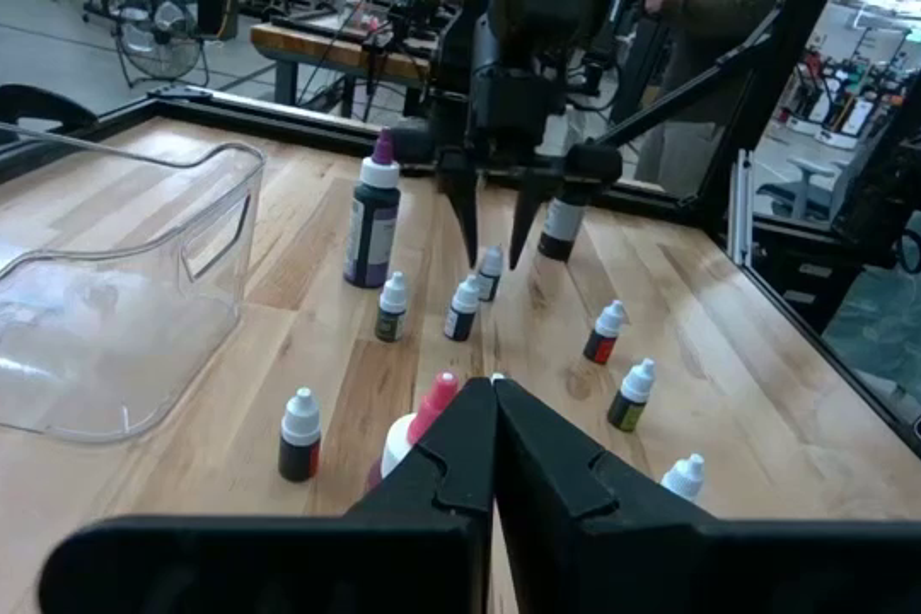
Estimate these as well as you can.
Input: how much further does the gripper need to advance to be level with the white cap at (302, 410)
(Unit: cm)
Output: Roughly 12 centimeters ahead of the tips.
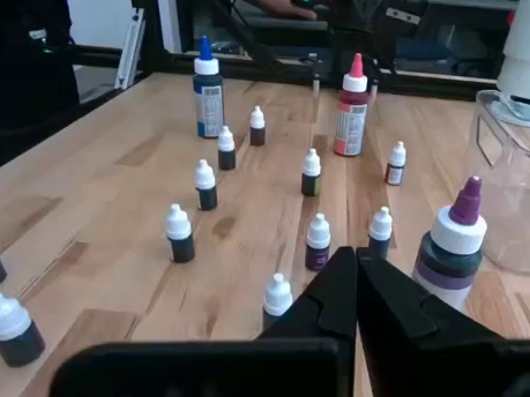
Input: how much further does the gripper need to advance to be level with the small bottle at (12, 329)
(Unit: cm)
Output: Roughly 6 centimeters ahead of the tips.
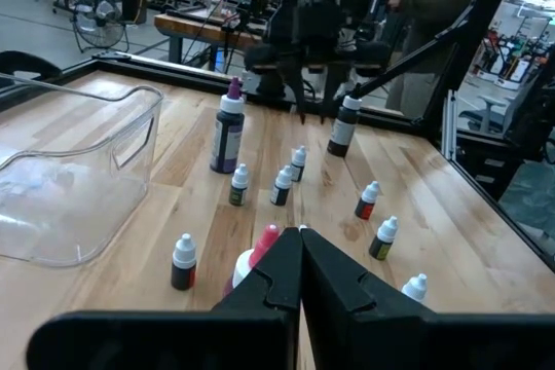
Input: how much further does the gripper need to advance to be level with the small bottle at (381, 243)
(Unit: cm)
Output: Roughly 20 centimeters ahead of the tips.
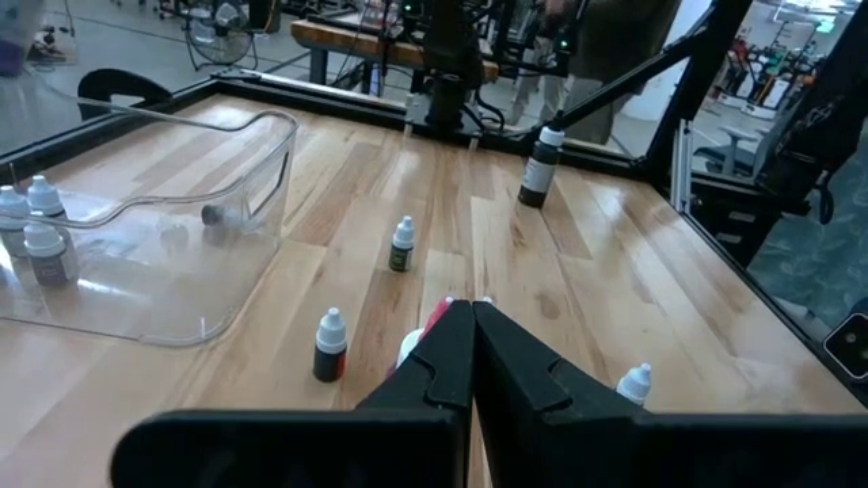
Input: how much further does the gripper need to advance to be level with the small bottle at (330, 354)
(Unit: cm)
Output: Roughly 12 centimeters ahead of the tips.
